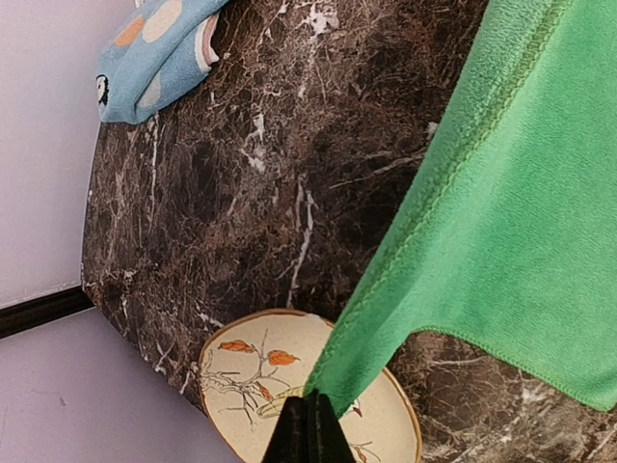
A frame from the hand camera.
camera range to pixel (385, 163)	20.1cm.
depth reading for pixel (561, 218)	14.8cm.
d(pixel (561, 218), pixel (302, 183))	17.0cm.
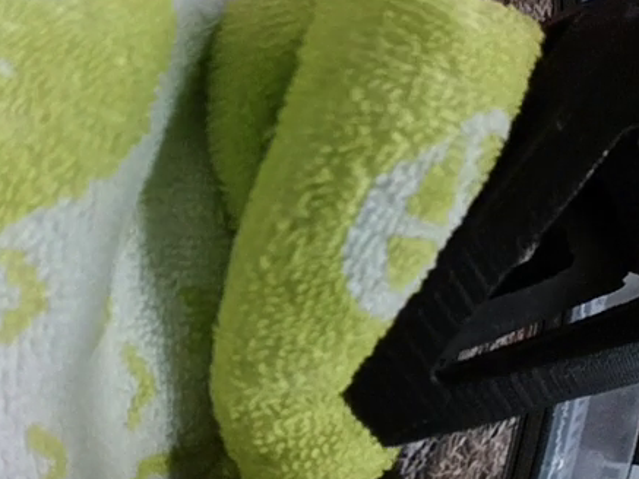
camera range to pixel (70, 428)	5.9cm.
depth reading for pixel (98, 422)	6.3cm.
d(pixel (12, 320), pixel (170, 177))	3.0cm.
